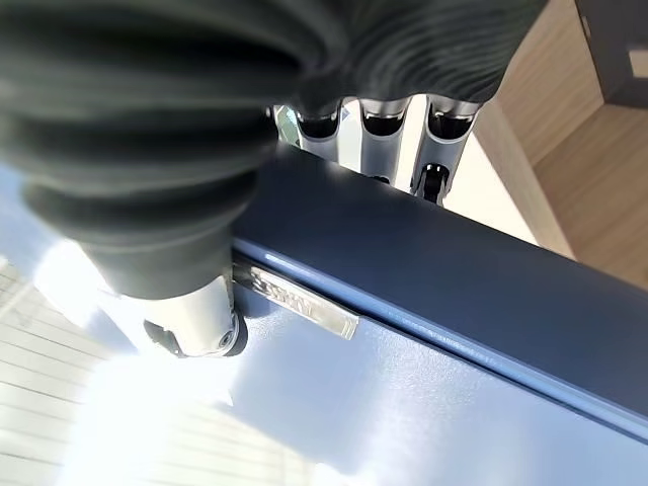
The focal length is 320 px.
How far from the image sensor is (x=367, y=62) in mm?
79

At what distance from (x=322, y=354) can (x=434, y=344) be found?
0.138ft

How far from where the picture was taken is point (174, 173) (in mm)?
55

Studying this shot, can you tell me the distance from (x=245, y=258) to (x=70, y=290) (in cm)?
13.9

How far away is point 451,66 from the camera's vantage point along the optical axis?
3.30 inches

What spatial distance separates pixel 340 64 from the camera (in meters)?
0.076

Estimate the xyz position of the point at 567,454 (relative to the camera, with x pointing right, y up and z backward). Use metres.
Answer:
(0.085, -0.064, -0.104)

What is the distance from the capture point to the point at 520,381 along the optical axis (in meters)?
0.088

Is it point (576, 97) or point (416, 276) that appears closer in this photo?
point (416, 276)

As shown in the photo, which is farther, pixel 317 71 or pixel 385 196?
pixel 385 196

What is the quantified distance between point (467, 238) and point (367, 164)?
0.205 feet

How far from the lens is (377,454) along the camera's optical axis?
0.161m

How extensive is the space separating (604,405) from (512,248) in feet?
0.164

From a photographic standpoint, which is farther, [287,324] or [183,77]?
[287,324]

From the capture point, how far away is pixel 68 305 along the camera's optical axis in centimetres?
19.1

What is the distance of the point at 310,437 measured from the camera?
187 mm

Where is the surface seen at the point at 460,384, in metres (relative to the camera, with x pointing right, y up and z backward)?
(0.047, -0.038, -0.099)

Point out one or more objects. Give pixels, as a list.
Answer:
- folder (426, 385)
